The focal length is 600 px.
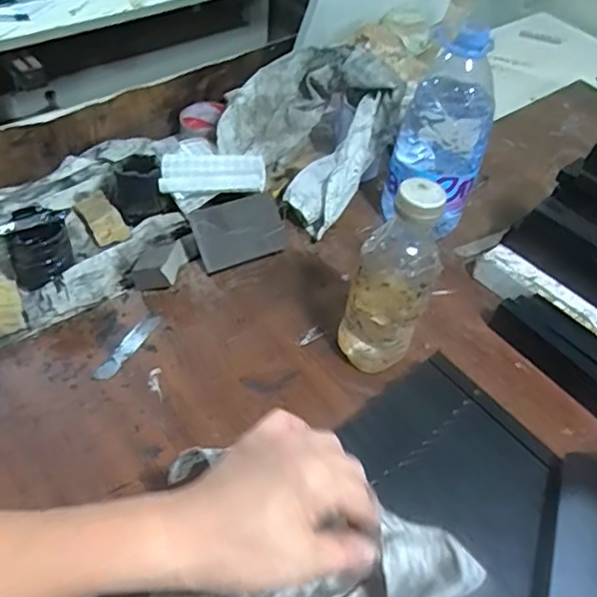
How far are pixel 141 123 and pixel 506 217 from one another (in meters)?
0.502

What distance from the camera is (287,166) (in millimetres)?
816

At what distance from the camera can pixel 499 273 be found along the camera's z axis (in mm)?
685

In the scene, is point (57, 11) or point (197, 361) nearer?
point (197, 361)

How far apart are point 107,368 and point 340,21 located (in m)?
0.600

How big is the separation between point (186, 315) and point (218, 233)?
0.100 meters

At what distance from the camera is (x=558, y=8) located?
124.6 cm

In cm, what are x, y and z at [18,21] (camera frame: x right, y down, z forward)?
(-48.1, -47.6, 102.4)

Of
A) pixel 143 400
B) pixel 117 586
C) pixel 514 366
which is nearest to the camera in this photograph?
pixel 117 586

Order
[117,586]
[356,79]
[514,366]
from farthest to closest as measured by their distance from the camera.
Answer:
[356,79], [514,366], [117,586]

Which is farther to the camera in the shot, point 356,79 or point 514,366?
point 356,79

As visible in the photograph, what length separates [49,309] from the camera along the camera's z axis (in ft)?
2.097

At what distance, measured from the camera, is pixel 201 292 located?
0.666m

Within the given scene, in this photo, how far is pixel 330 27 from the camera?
0.855 metres

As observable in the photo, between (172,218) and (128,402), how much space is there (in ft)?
0.838

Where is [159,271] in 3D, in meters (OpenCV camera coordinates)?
(-0.151, -0.030, 0.645)

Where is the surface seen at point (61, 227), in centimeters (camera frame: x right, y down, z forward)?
(-24.7, -7.4, 62.1)

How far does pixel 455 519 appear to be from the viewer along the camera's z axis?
489 mm

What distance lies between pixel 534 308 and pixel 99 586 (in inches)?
20.29

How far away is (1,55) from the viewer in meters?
1.002

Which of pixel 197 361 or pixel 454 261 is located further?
pixel 454 261

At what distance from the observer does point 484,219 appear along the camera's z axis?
2.552 feet

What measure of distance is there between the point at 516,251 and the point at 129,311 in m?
0.440
